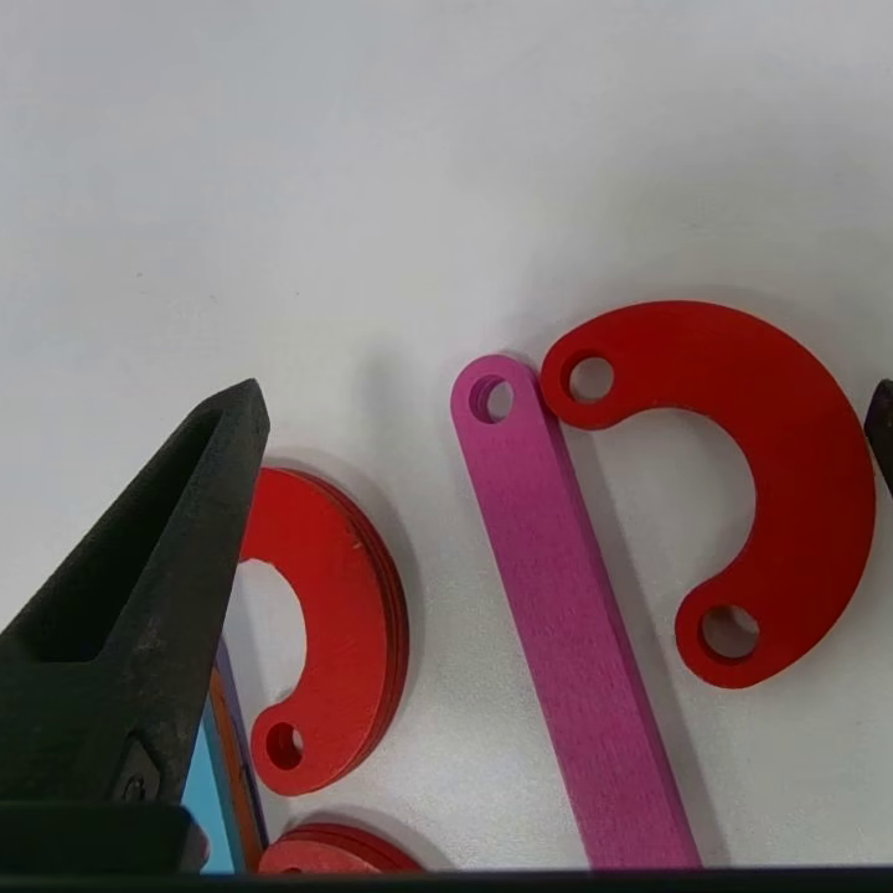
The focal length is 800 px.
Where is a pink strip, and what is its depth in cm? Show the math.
Position in the image: (568, 620)
Endpoints: (519, 634), (617, 602)
Size in the image = sqrt((617 - 519)^2 + (634 - 602)^2) = 103 px
True size: about 1.9 cm
Depth = focal length * true size / size in the image = 800 * 1.9 / 103 = 14.8 cm
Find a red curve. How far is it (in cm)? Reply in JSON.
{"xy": [815, 480], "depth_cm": 13.0}
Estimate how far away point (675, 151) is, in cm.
14.9
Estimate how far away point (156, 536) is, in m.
0.093
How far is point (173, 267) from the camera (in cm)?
20.0
